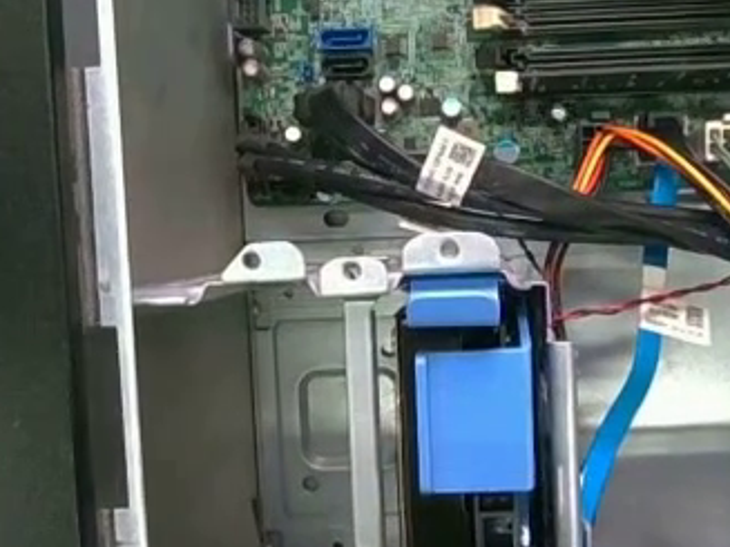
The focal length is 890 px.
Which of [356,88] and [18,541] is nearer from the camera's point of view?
[18,541]

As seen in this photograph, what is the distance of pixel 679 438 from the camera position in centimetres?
30.9

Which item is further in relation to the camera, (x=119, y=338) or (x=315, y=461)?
(x=315, y=461)

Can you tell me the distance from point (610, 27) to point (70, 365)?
0.666ft

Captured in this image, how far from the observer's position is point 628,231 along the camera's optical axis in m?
0.239

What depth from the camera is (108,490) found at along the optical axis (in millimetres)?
159

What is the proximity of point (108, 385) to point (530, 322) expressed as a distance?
0.077m

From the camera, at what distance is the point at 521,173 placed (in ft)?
0.745

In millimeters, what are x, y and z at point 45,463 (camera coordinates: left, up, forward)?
(53, -32, 155)

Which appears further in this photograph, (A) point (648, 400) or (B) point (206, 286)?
(A) point (648, 400)

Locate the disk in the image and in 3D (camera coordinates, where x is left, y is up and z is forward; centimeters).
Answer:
(476, 409), at (-2.0, -2.5, 16.0)

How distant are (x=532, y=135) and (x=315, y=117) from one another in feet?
0.256

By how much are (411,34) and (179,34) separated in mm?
88

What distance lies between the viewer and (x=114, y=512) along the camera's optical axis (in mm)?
161

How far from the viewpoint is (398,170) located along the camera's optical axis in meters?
0.239

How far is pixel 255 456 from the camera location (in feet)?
1.054

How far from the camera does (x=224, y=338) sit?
291mm

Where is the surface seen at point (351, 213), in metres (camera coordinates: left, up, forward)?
(0.004, 0.021, 0.314)
